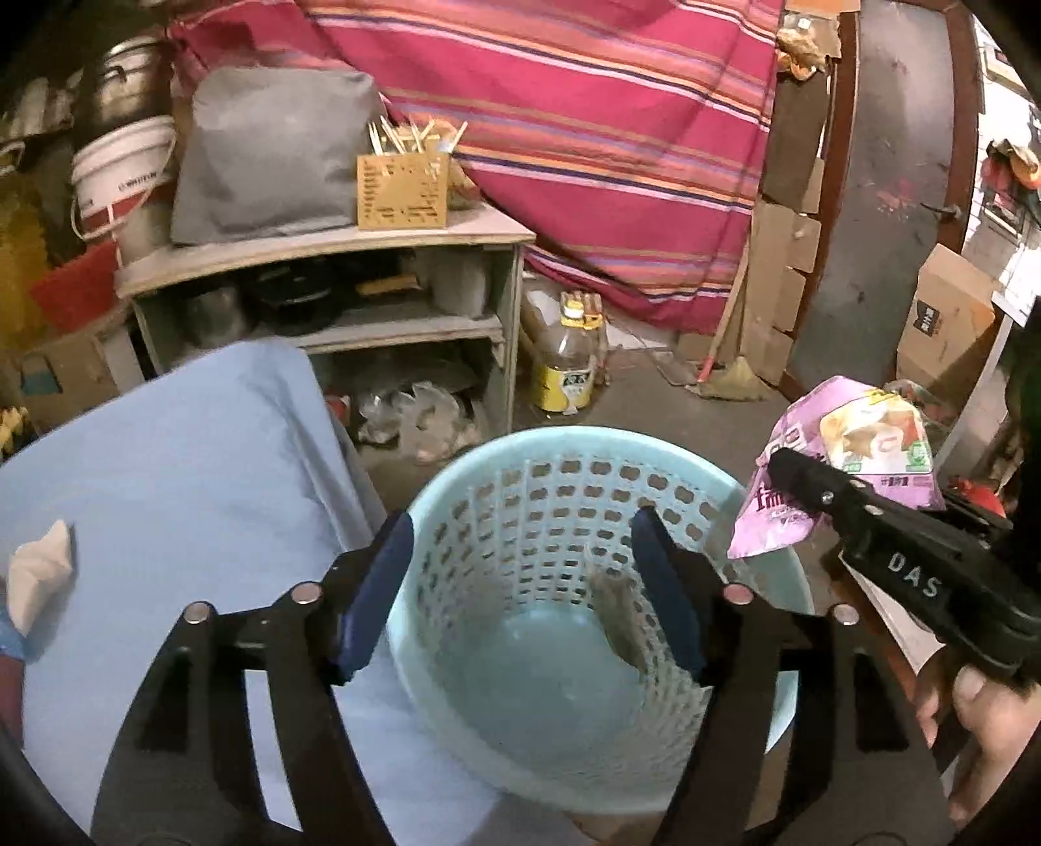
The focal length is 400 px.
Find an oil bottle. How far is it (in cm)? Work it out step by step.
Position in the image: (565, 351)
Opposite edges: (535, 352), (595, 355)
Apparent size = √((595 - 535)² + (355 - 352)²) = 60 px
Actual size ≈ 15.8 cm
Depth = focal length × actual size / apparent size = 400 × 15.8 / 60 = 105.3 cm
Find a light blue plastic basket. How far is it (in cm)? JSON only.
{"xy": [514, 524], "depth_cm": 31.0}
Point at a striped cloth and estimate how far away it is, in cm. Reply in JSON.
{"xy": [619, 122], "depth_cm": 83.9}
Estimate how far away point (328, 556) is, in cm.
20.3
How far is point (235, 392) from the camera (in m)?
0.31
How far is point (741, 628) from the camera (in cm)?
6.1
